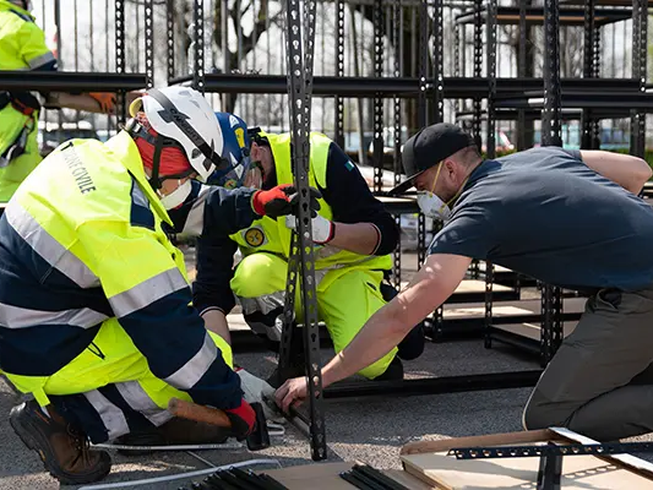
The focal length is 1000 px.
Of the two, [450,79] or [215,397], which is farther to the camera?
[450,79]

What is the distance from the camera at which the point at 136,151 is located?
3.17m

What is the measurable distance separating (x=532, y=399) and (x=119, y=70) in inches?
117

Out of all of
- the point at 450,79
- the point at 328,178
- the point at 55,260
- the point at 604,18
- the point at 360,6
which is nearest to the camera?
the point at 55,260

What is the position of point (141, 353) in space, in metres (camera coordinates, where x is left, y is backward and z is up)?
(0.58, -3.14, -0.34)

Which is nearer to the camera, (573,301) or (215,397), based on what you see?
(215,397)

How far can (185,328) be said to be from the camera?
3038 millimetres

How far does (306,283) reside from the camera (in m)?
3.48

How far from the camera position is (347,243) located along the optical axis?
4.26m

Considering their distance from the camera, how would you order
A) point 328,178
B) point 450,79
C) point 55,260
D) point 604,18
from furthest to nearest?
point 604,18, point 450,79, point 328,178, point 55,260

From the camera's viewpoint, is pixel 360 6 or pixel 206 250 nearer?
pixel 206 250

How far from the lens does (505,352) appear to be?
5.63 metres

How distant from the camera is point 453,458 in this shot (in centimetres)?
323

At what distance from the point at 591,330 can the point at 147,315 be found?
5.18 ft

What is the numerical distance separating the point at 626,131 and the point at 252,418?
15879mm

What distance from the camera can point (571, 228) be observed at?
3.41 m

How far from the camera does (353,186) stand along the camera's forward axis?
4.41 m

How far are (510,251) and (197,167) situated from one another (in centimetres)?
110

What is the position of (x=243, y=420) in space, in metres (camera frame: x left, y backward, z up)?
(0.28, -3.35, -0.59)

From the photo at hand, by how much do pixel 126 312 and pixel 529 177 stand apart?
1.46m

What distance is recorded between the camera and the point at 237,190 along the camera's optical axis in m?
3.96

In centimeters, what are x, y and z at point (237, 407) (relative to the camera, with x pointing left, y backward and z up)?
(30, -335, -54)

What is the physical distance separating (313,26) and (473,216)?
93 cm
